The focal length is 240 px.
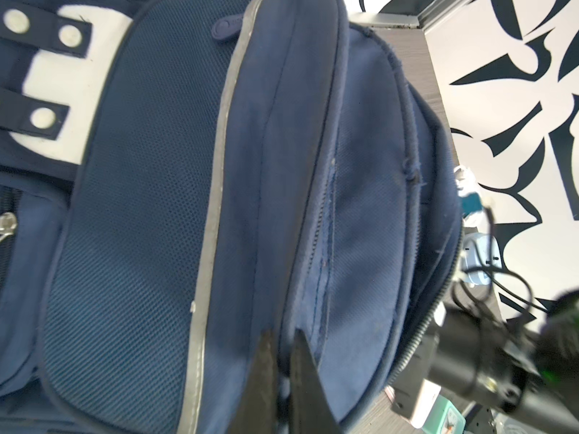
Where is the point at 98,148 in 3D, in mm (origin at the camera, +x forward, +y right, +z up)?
(153, -125, 42)

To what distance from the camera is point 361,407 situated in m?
0.100

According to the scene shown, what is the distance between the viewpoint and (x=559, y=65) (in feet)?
1.432

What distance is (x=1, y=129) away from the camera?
0.156 m

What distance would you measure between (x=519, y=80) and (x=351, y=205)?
618 mm

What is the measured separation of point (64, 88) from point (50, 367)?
169 mm

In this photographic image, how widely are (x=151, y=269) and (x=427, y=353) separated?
184mm

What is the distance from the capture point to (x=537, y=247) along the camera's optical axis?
1.768 ft

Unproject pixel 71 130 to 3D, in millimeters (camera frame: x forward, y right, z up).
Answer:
(167, -157, 59)

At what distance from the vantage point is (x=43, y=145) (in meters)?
0.163

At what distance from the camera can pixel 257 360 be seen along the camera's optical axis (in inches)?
2.84

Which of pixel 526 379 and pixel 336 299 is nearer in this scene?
pixel 336 299

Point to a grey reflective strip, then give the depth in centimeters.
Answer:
(214, 188), 12.3 centimeters

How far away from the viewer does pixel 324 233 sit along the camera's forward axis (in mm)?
97

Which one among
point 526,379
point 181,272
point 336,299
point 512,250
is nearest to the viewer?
point 336,299

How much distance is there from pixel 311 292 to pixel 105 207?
13.8cm

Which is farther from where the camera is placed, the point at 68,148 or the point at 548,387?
the point at 68,148

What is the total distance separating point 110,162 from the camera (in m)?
0.151
